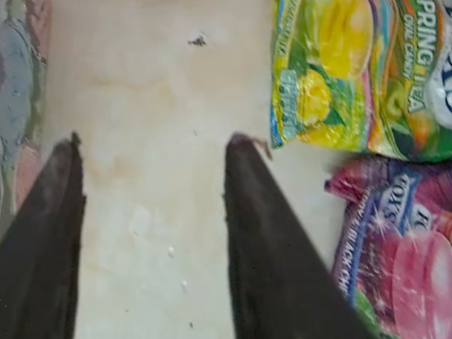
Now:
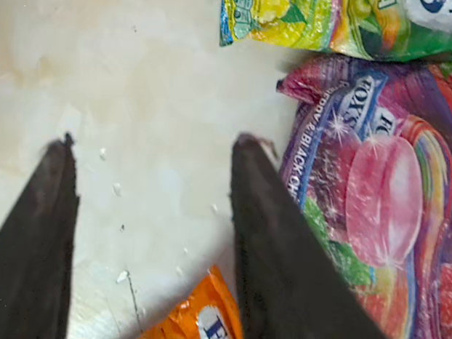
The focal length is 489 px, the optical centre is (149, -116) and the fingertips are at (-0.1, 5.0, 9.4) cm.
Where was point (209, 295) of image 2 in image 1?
out of view
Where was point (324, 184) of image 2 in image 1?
[371, 277]
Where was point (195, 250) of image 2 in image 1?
out of view
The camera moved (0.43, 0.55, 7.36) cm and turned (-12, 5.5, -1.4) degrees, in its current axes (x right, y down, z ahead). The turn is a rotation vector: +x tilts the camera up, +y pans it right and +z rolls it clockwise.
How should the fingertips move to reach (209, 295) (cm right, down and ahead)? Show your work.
Match in image 1: out of view, so can't triangulate
Estimated depth ≈ 24.0 cm
Right of the camera ≈ 3.0 cm
Down from the camera ≈ 18.9 cm
Offset = (right, down, depth) − fingertips = (3.0, 18.9, 24.0) − (-0.1, 5.0, 9.4) = (3.1, 13.9, 14.6) cm
Between the fingers? no
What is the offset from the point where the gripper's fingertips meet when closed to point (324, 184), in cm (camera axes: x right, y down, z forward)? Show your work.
Match in image 1: (371, 277)
Lens distortion: small, but non-square pixels can throw off triangulation
Estimated depth ≈ 23.0 cm
Right of the camera ≈ 8.3 cm
Down from the camera ≈ 13.2 cm
Offset = (right, down, depth) − fingertips = (8.3, 13.2, 23.0) − (-0.1, 5.0, 9.4) = (8.4, 8.2, 13.6) cm
Between the fingers? no
